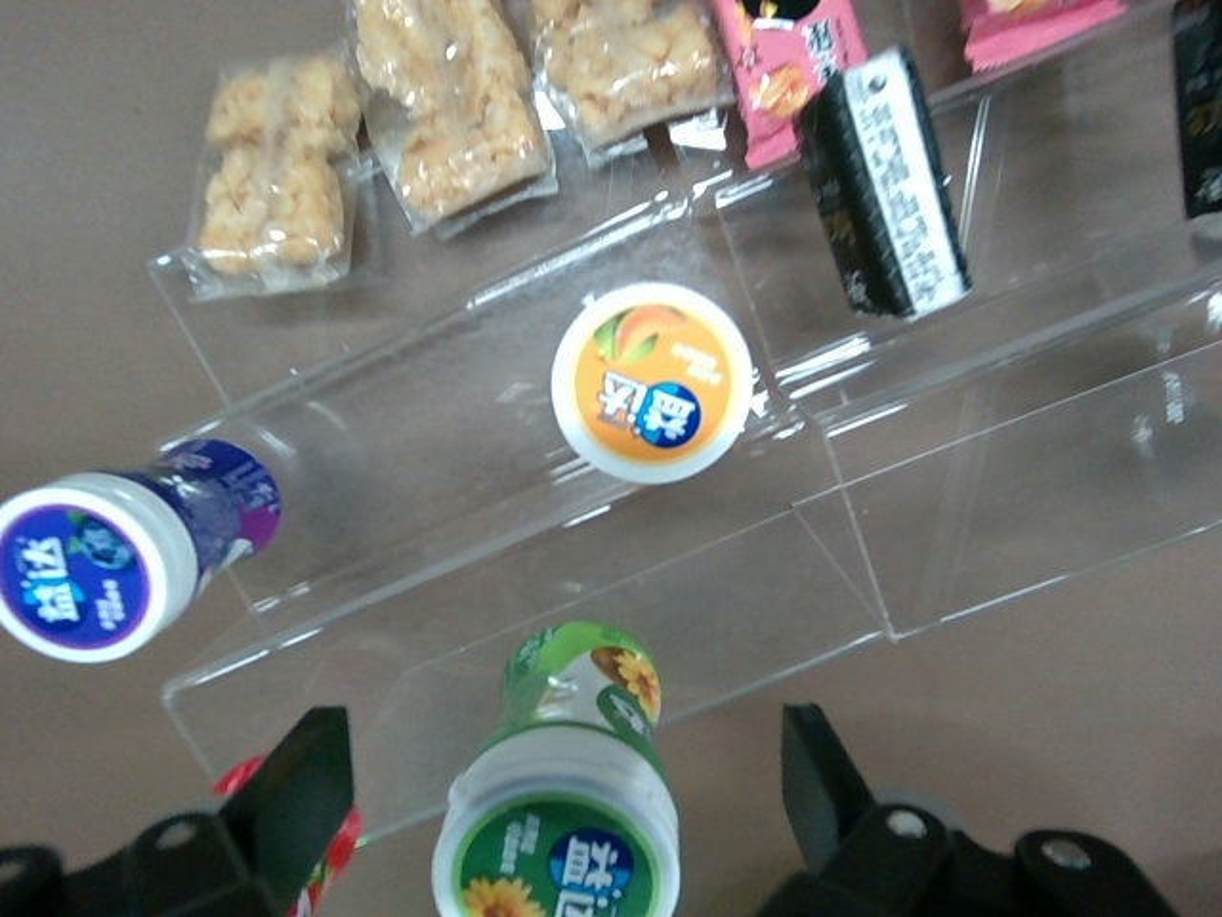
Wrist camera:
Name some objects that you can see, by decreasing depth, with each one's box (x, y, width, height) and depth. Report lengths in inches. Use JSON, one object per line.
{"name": "pink snack packet", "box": [710, 0, 157, 170], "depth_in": 10.8}
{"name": "black snack packet", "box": [796, 48, 174, 269], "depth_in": 8.3}

